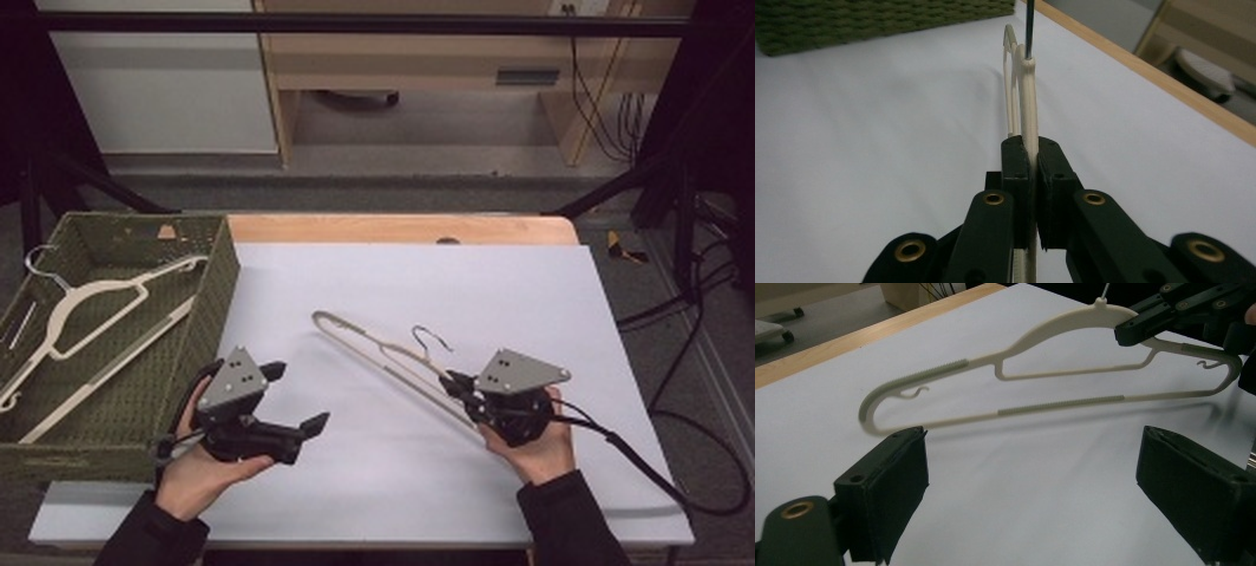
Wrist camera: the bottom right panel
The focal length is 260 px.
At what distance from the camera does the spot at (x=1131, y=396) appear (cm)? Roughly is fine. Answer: around 33 cm
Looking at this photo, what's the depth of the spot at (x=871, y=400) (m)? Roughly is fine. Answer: around 0.23 m
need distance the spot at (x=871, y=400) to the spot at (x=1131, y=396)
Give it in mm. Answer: around 297 mm
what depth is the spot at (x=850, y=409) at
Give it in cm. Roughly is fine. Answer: around 31 cm
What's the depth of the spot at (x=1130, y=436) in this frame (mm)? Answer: around 288 mm
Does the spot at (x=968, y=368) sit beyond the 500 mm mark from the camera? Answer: nope
